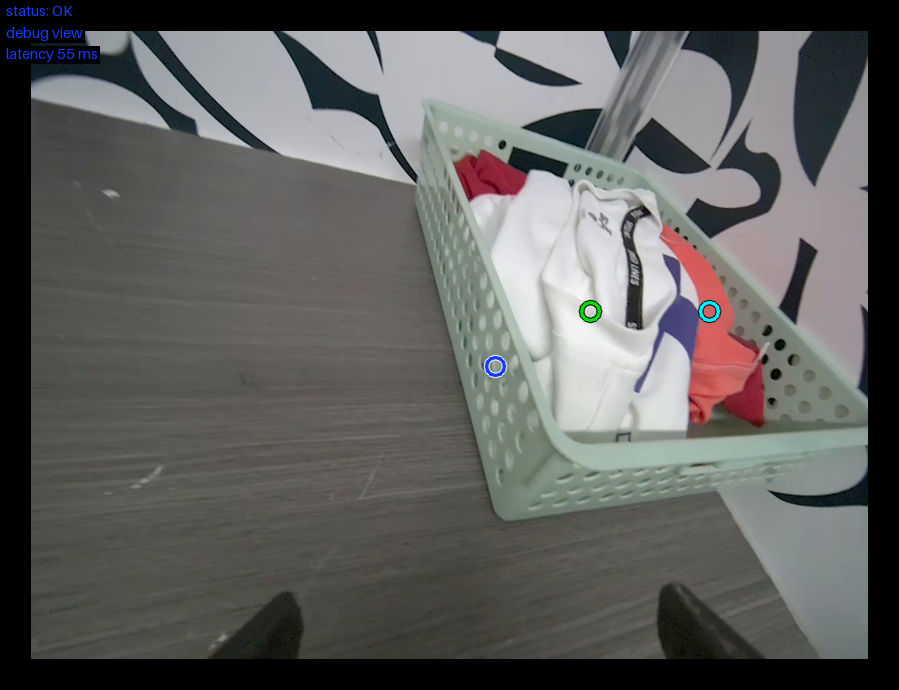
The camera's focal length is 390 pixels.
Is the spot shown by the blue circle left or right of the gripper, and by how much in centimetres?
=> 0.5 centimeters right.
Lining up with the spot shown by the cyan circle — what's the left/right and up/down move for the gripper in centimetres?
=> 15.0 centimeters right, then 1.0 centimeters up.
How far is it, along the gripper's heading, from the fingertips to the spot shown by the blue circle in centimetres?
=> 12.2 centimeters.
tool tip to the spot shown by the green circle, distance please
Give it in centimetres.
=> 14.0 centimeters.
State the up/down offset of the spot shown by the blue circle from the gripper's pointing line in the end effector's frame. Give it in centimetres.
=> 0.2 centimeters up.
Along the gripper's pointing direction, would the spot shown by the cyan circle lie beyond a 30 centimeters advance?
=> No.
